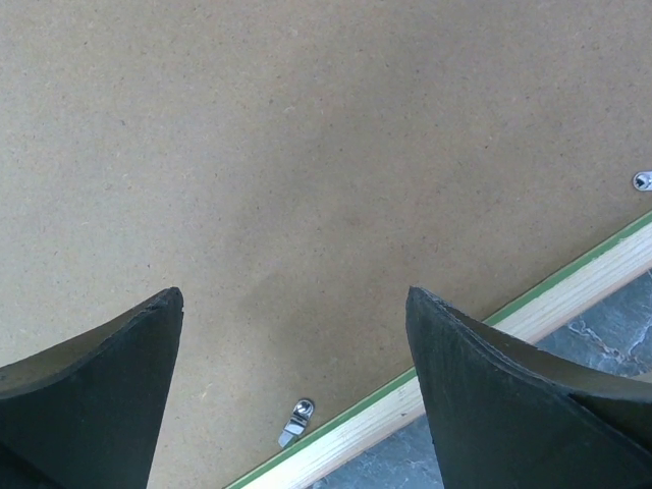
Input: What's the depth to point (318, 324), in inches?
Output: approx. 7.5 in
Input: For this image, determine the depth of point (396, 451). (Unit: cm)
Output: approx. 20.4 cm
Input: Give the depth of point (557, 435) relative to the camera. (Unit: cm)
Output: approx. 6.5 cm
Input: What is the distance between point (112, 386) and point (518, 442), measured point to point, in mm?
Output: approx. 79 mm
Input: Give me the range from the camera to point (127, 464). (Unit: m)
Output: approx. 0.099 m
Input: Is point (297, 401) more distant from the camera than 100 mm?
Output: yes
